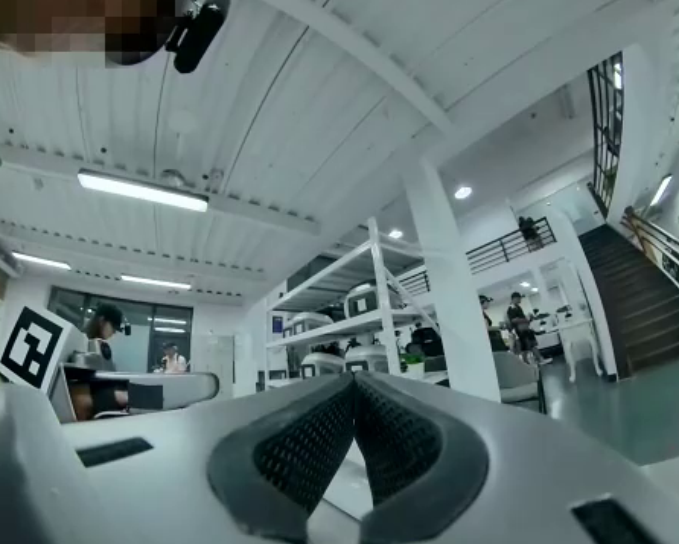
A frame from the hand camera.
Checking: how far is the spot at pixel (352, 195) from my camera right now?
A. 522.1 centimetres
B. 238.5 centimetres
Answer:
B
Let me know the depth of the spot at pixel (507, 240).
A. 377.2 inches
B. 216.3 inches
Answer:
B
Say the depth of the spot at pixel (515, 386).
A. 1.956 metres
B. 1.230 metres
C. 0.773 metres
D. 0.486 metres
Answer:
B
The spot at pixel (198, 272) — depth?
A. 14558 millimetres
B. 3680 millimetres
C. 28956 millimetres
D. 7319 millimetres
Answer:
B
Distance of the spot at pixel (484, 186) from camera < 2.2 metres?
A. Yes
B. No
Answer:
B
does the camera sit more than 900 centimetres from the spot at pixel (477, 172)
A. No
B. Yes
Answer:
A
